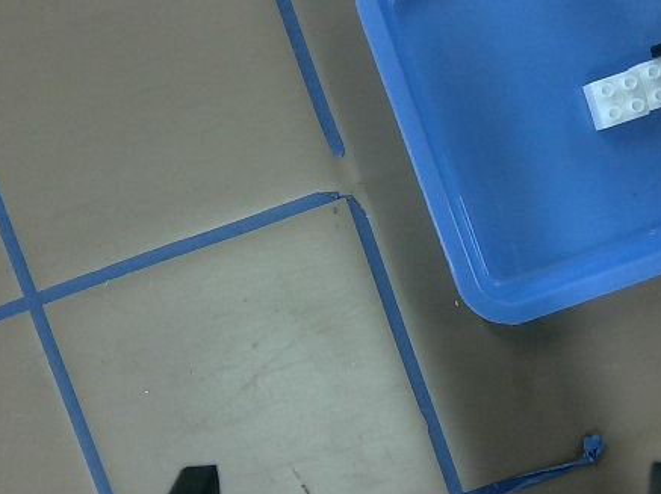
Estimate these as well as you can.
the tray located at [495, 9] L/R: right
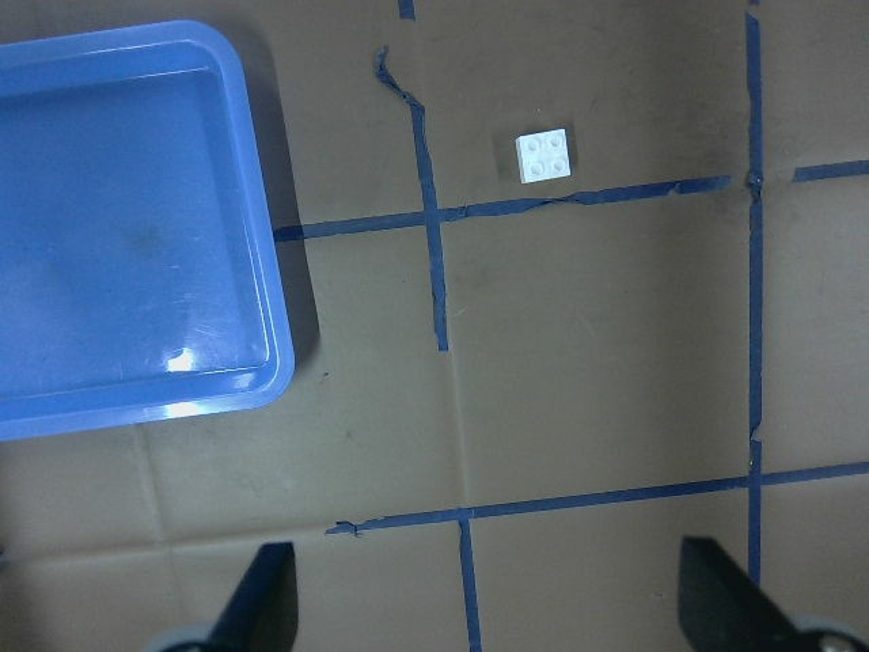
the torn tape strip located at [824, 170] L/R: right
